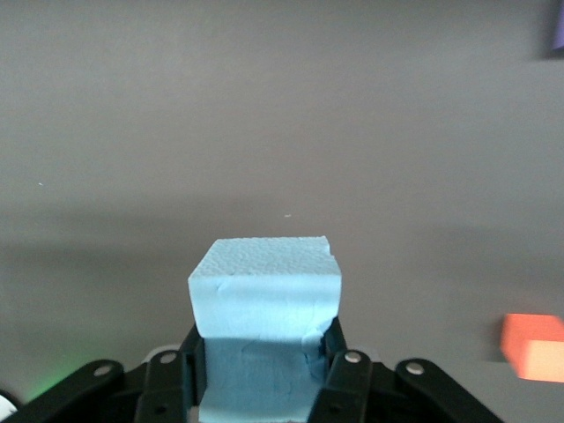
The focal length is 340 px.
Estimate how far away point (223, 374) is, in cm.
13.7
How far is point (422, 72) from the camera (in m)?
0.425
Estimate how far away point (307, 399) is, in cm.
13.4
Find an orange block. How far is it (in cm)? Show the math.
Location: (531, 337)
Edge pixels: (532, 315), (532, 379)
Apparent size = 379 - 315 = 64 px
True size ~ 8.4 cm
Distance = focal length * true size / apparent size = 340 * 8.4 / 64 = 44.6 cm
